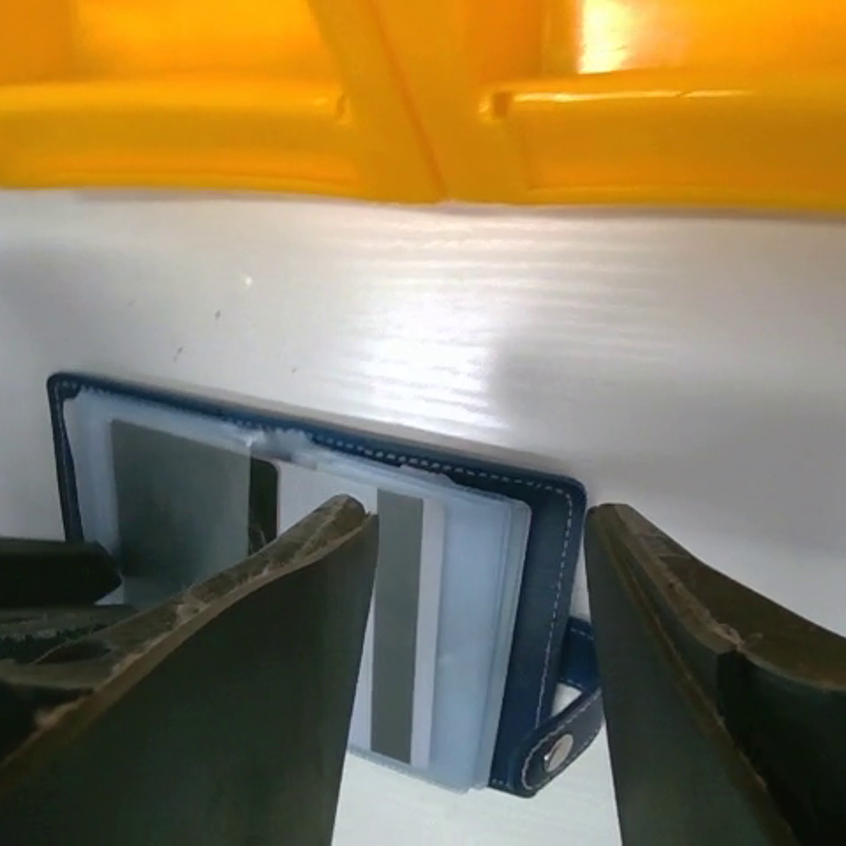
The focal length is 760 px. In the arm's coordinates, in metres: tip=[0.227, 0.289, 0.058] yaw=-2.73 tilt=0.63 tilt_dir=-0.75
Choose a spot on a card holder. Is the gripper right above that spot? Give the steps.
Card holder: at (513, 741)
Going straight down, the gripper lands at: (532, 436)
Offset right in the image ≈ -0.002 m
Offset up in the image ≈ -0.091 m
Image right, in the arm's axes = (cos(yaw), sin(yaw)) = (cos(-2.73), sin(-2.73)) = (-0.916, -0.400)
Image up, in the arm's axes = (-sin(yaw), cos(yaw)) = (0.400, -0.916)
Move = offset right × image right + offset up × image up = -0.002 × (-0.916, -0.400) + (-0.091) × (0.400, -0.916) = (-0.035, 0.084) m
Target = tip + move = (0.227, 0.289) + (-0.035, 0.084) = (0.192, 0.373) m
Distance to move = √((-0.035)² + 0.084²) = 0.091 m
Lined up (within 0.02 m)? 0.091 ≥ 0.02, so no
